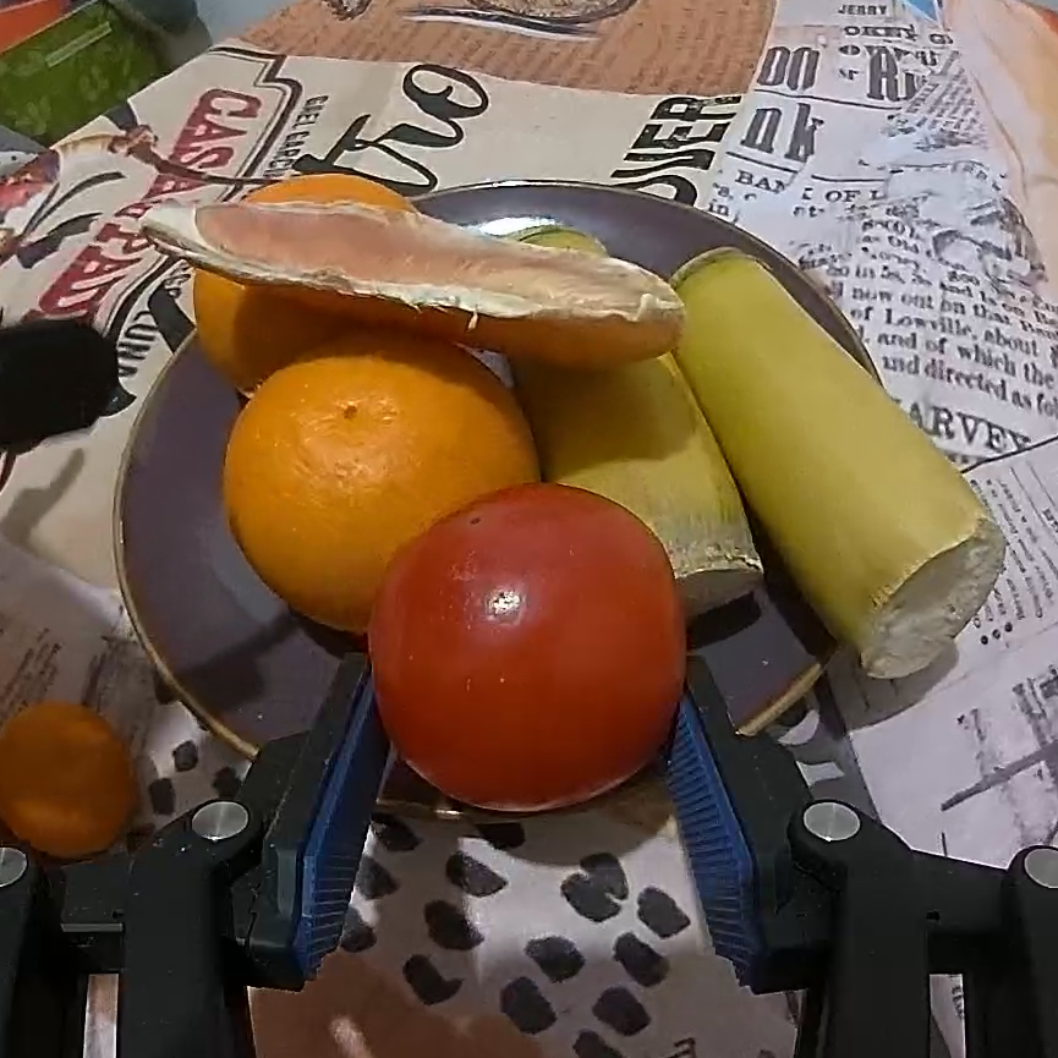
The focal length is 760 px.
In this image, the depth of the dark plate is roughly 15.4 cm.
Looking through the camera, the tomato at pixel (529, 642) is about 9.4 cm away.
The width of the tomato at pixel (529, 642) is 4.3 cm.
